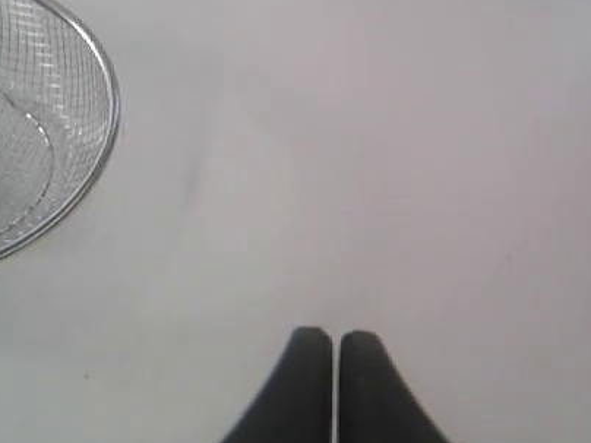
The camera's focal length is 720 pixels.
Q: Report the point-to-point distance between the basket at pixel <94, 59> and pixel <256, 386>. If something is missing from the image, reply "null".
A: Around 22.0cm.
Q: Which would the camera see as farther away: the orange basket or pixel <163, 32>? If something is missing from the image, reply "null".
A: null
